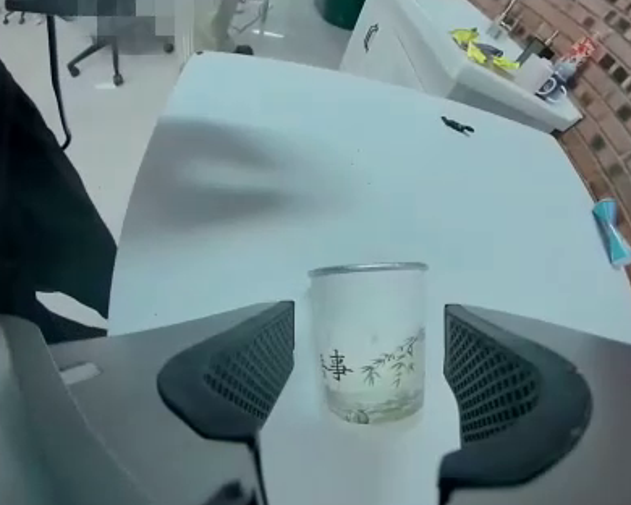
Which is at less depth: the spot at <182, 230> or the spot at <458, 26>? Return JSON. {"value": "spot at <182, 230>"}
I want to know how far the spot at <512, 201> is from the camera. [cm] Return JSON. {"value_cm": 25.8}
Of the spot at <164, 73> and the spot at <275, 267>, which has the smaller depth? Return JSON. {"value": "spot at <275, 267>"}
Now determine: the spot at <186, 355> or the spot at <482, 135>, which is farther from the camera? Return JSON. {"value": "spot at <482, 135>"}
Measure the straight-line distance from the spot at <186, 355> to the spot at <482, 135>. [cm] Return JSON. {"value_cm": 42.9}
